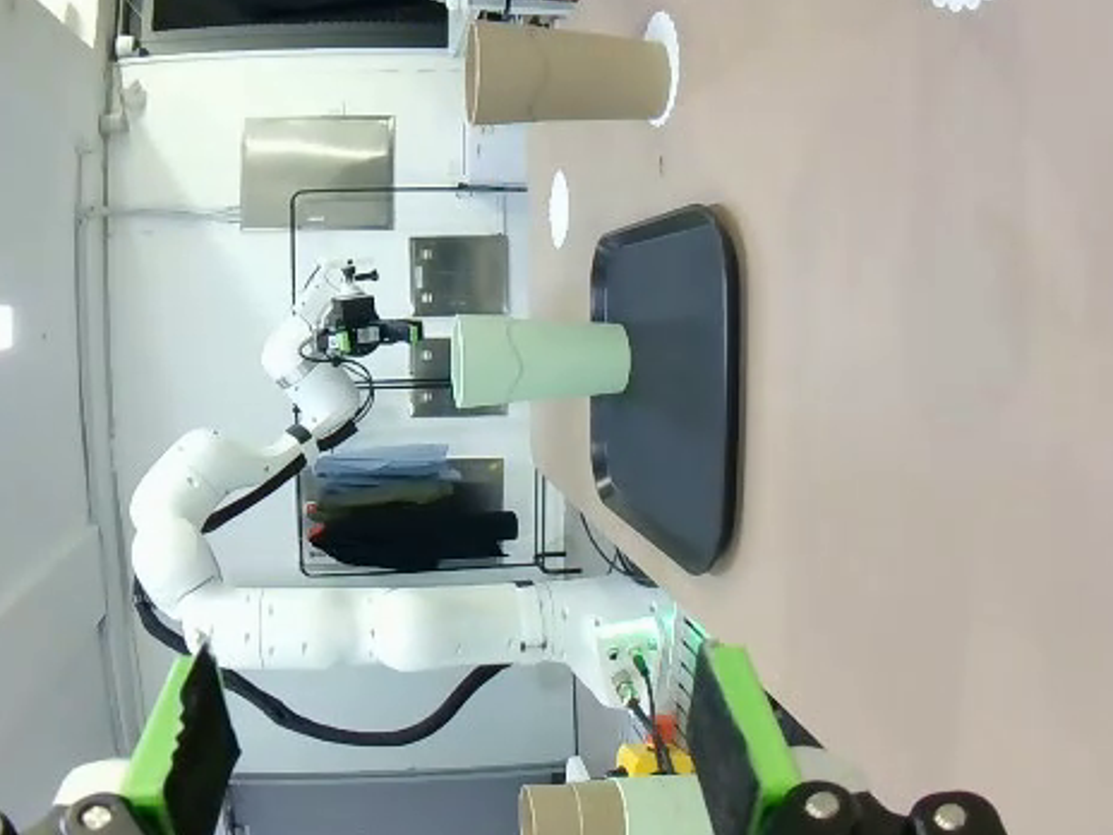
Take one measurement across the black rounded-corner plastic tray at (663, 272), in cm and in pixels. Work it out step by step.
True size ~ 26.5 cm
Opposite edges: (665, 214), (665, 553)
Size in pixels = 553 - 214 = 339 px
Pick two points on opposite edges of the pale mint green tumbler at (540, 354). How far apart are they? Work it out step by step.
True size ~ 6.9 cm
Opposite edges: (540, 322), (540, 399)
Size in pixels = 399 - 322 = 77 px
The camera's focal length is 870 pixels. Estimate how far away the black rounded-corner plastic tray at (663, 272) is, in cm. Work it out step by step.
Distance = focal length * true size / size in pixels = 870 * 26.5 / 339 = 68.0 cm
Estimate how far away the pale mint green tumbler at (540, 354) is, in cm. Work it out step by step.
Distance = focal length * true size / size in pixels = 870 * 6.9 / 77 = 78.0 cm
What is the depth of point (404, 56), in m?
4.350
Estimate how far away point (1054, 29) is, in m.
0.236
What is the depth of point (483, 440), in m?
4.386
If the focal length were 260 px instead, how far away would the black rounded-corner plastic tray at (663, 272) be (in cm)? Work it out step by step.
Distance = focal length * true size / size in pixels = 260 * 26.5 / 339 = 20.3 cm
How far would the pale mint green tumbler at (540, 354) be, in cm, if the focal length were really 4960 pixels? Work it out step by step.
Distance = focal length * true size / size in pixels = 4960 * 6.9 / 77 = 444.5 cm
